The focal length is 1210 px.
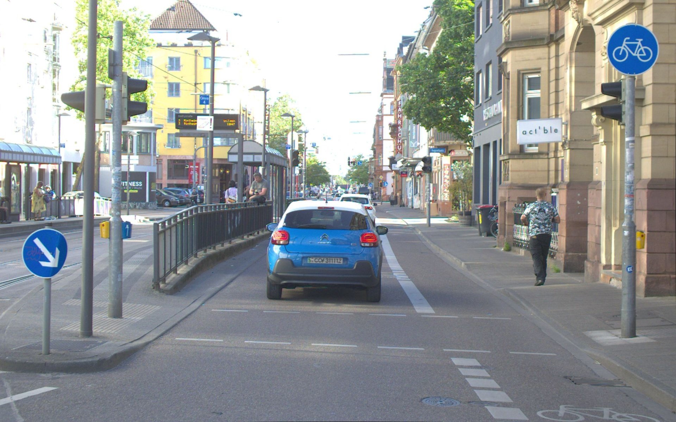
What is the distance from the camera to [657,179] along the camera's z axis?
18.3 m

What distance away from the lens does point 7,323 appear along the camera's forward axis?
39.7ft

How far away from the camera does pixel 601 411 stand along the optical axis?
818 cm

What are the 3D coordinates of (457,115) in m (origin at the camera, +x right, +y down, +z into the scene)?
(6.08, -4.52, 60.47)

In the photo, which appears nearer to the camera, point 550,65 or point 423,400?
point 423,400

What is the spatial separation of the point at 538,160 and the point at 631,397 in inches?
919

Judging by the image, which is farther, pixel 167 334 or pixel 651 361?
pixel 167 334

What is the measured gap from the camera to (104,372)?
893 centimetres

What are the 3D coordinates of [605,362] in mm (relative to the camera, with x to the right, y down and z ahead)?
(2533, 1456, 11340)

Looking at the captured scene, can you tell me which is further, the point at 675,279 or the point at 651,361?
the point at 675,279

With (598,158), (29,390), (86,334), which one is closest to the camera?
(29,390)

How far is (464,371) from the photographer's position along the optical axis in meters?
10.0

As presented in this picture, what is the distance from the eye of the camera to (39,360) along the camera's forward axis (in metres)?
9.65

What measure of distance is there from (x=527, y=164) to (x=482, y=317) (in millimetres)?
17509

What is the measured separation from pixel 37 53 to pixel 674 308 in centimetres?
6477

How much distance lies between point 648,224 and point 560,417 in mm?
11509

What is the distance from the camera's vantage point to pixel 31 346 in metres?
9.82

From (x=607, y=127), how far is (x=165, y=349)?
13.4 meters

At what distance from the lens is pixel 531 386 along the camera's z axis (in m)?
9.28

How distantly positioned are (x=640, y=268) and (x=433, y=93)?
4010cm

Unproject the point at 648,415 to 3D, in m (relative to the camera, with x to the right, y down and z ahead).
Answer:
(2.07, 1.38, 7.98)

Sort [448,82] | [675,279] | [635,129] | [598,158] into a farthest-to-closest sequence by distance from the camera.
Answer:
1. [448,82]
2. [598,158]
3. [635,129]
4. [675,279]

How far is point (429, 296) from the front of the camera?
18.1m
